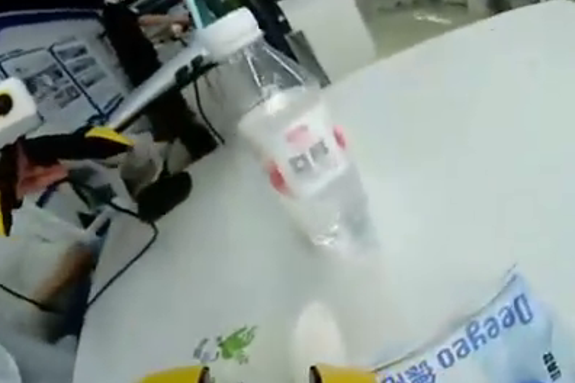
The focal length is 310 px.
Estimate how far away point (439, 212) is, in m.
0.197
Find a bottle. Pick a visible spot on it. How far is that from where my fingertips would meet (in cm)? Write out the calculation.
Where the fingertips would meet: at (277, 353), depth ≈ 12.8 cm
Bottle: at (285, 121), depth ≈ 15.6 cm
Forward = object depth − fingertip depth = 15.6 − 12.8 = 2.8 cm
Right of the fingertips ≈ 0.6 cm
Down from the fingertips ≈ -11.2 cm
Straight-line distance = √(forward² + right² + down²) = √(2.8² + 0.6² + (-11.2)²) = 11.6 cm
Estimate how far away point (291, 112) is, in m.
0.155
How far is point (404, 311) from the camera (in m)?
0.168
